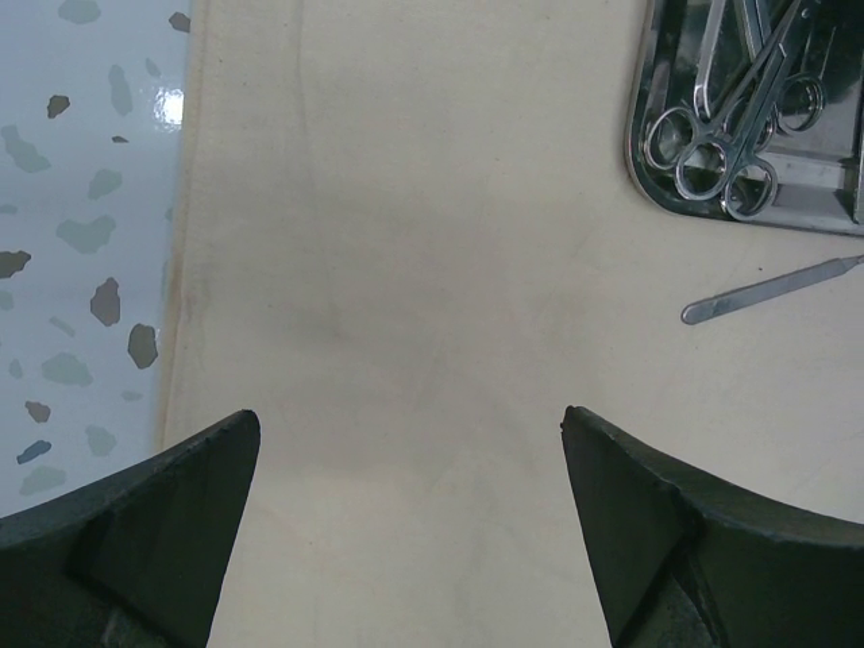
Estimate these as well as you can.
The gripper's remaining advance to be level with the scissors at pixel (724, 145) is 15 cm.
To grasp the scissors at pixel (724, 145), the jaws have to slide right.
